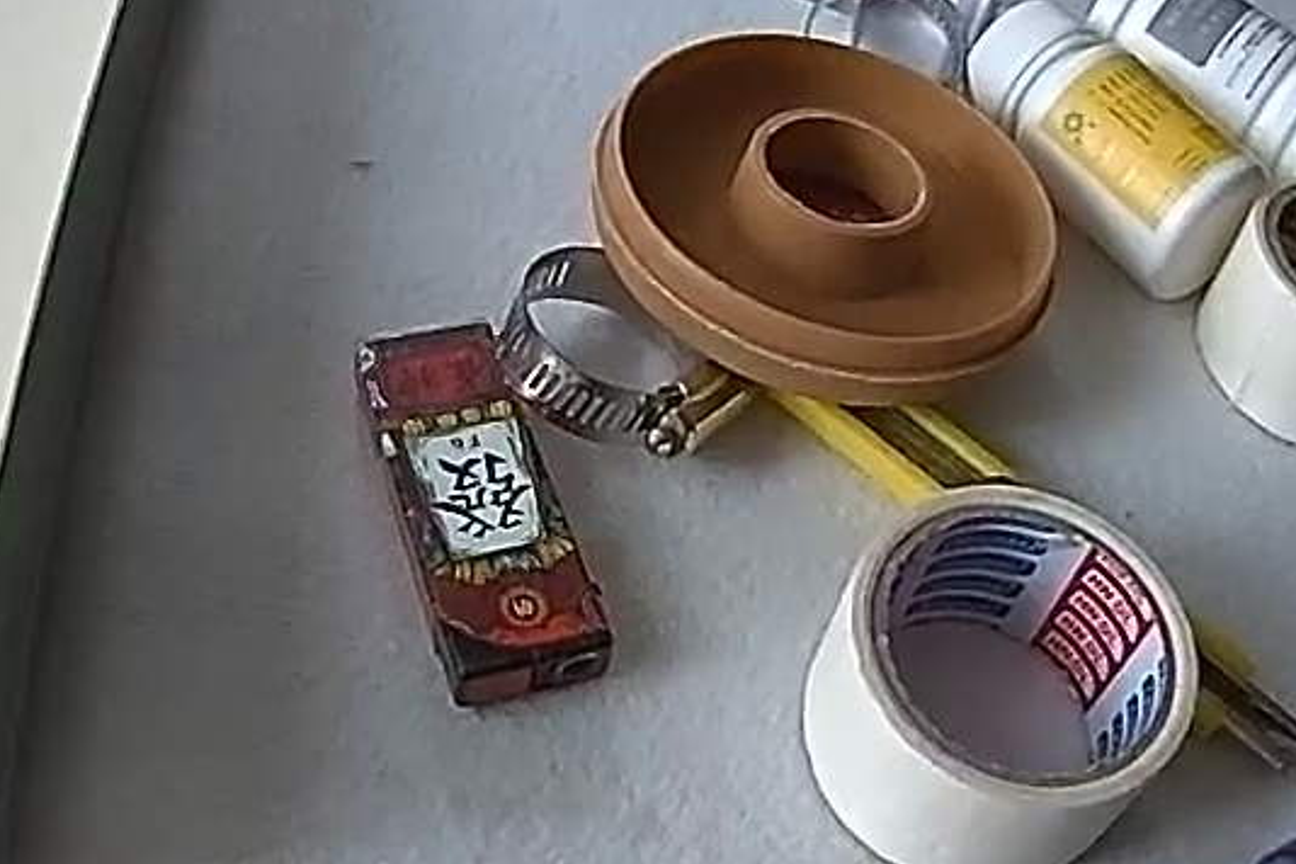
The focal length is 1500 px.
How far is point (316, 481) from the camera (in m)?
0.24
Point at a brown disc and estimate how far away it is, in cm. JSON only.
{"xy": [809, 209], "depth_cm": 24.7}
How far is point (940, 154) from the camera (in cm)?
28.1
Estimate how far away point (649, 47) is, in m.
0.32
